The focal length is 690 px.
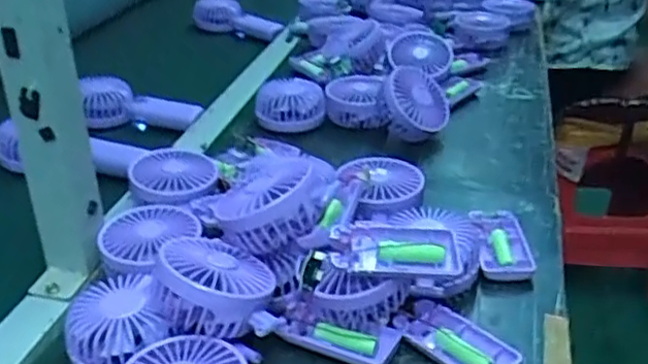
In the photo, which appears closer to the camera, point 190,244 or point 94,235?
point 190,244

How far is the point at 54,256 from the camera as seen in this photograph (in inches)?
23.52

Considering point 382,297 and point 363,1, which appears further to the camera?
point 363,1

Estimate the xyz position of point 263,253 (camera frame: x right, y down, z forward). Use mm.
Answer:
(-47, 56, 541)

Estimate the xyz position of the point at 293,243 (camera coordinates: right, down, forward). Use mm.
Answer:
(-24, 49, 542)

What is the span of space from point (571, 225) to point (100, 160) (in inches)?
48.79

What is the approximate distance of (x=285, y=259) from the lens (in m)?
0.551

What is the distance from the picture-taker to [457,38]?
3.523ft

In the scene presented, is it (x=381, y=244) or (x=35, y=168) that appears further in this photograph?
(x=35, y=168)

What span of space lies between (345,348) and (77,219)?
25.3 cm

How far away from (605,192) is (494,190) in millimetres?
1216

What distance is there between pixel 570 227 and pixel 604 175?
0.573 ft

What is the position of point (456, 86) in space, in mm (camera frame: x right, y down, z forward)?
(183, -132, 954)

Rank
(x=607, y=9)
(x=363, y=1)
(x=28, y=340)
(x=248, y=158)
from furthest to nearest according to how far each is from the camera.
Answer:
(x=607, y=9)
(x=363, y=1)
(x=248, y=158)
(x=28, y=340)

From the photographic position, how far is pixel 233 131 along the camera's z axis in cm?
85.0

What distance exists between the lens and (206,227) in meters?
0.607

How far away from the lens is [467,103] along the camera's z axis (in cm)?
96.5

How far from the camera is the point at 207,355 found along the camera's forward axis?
1.564ft

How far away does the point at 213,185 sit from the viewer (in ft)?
2.252

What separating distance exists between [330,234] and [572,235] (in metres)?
1.294

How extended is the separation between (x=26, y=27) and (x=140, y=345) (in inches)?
9.64

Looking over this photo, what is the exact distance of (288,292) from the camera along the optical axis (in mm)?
557

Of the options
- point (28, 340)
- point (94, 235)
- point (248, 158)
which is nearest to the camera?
point (28, 340)
